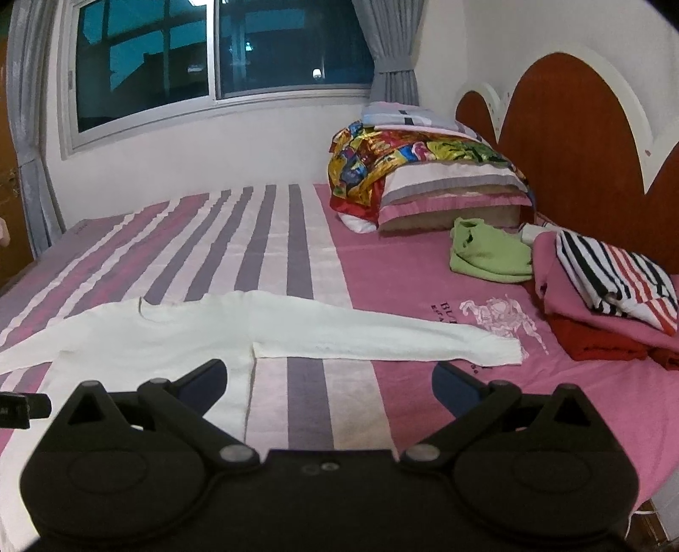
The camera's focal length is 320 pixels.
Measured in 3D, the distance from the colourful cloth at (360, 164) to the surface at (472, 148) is 0.310m.
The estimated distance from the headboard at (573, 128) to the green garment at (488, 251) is 0.534m.
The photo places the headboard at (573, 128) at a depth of 0.623m.
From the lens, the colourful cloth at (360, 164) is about 0.803m away.
